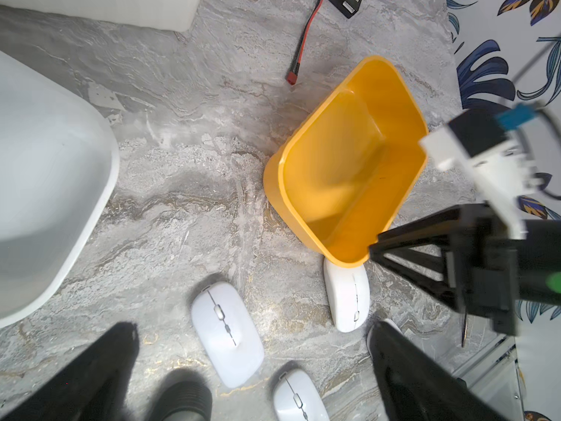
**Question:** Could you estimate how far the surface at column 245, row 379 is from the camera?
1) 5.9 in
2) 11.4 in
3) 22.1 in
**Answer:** 2) 11.4 in

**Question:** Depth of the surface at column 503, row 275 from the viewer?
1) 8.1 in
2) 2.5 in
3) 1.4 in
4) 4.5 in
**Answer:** 1) 8.1 in

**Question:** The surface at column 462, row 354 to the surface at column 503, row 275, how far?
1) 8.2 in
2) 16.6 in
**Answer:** 2) 16.6 in

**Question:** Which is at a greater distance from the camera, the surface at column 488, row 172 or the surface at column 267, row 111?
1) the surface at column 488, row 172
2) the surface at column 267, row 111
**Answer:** 2) the surface at column 267, row 111

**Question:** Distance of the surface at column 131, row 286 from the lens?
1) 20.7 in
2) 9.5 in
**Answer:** 2) 9.5 in

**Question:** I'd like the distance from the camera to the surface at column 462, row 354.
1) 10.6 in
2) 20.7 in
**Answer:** 2) 20.7 in

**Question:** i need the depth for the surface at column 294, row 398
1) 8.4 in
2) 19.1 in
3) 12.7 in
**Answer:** 3) 12.7 in

